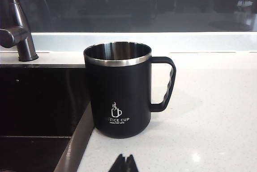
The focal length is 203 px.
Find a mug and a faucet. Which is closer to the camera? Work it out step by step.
Mug: at (119, 93), depth ≈ 23.4 cm
Faucet: at (15, 26), depth ≈ 50.3 cm
Comparison: 23.4 < 50.3
Answer: mug
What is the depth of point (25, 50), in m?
0.53
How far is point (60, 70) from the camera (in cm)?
47.9
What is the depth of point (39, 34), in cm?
58.5
